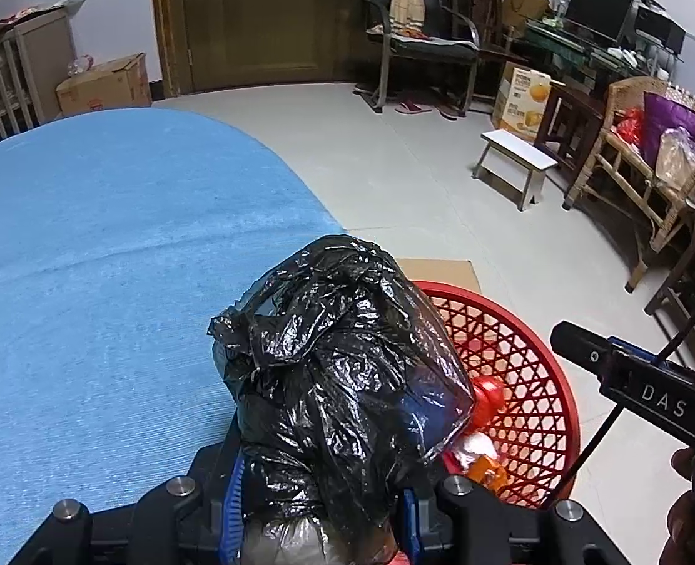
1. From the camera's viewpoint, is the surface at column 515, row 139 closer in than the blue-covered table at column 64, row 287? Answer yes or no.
no
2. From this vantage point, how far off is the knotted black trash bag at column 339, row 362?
9.1 cm
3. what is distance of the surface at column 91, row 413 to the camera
17.6 cm
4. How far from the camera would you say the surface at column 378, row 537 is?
8.0 cm
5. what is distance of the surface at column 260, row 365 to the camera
9.1 cm
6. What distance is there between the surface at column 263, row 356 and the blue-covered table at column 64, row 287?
24.6 cm
